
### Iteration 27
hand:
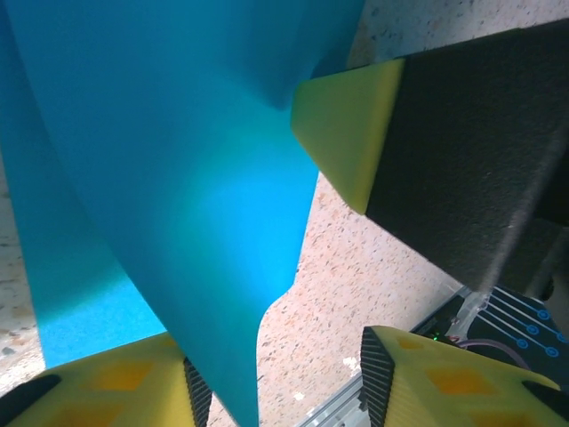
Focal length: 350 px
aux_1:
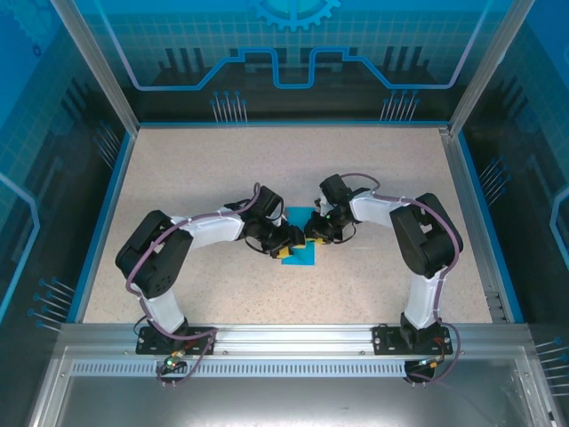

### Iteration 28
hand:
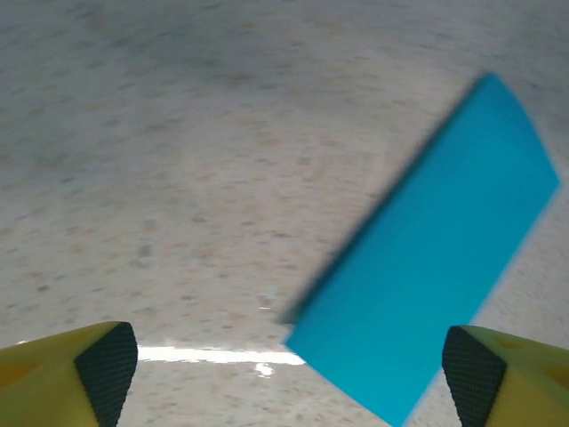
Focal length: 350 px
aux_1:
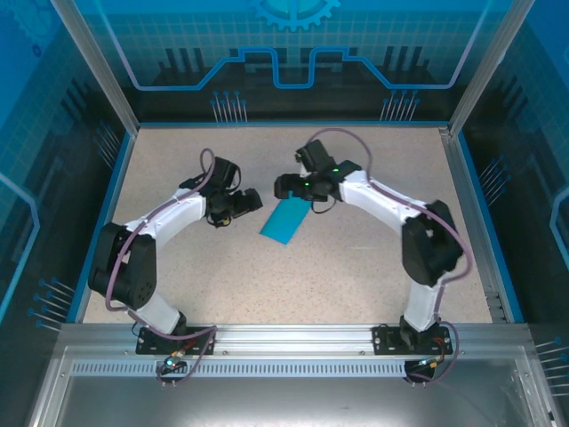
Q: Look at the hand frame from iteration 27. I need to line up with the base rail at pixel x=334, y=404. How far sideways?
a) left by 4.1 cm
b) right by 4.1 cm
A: b) right by 4.1 cm
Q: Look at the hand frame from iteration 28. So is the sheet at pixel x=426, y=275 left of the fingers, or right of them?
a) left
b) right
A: b) right
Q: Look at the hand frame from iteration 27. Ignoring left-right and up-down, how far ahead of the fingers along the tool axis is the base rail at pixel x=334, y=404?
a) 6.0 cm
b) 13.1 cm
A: b) 13.1 cm
